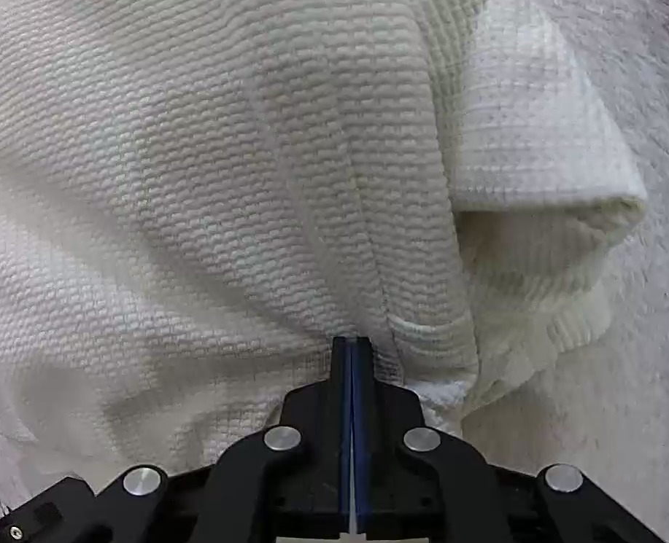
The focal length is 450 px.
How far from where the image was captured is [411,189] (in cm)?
8.9

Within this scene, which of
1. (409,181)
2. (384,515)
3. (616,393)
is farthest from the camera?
(616,393)

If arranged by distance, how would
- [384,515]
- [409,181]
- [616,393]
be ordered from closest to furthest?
1. [384,515]
2. [409,181]
3. [616,393]

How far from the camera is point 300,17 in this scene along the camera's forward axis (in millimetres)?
75

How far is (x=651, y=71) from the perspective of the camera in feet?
0.277

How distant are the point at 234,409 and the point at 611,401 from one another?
0.362 feet

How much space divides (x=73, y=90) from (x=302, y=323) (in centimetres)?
8.4

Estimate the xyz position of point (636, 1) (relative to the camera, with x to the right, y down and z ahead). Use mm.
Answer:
(77, -68, 80)

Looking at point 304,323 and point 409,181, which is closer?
point 409,181

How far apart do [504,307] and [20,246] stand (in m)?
0.137

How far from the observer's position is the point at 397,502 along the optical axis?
2.75 inches

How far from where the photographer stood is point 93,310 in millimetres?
110

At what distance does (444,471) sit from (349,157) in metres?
0.062

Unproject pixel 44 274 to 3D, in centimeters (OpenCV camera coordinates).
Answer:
(-8.4, 0.2, 11.1)

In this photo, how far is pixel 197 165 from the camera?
9.6cm

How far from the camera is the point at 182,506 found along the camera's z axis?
7.0 cm

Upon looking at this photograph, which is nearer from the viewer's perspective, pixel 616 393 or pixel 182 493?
pixel 182 493

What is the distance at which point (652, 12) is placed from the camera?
0.079 meters

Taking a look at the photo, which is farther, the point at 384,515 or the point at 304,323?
the point at 304,323

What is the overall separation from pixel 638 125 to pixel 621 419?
0.275ft

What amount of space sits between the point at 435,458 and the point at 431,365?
0.036m

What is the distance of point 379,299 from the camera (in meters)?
0.104

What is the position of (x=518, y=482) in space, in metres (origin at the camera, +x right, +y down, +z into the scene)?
(0.033, 0.039, 0.072)
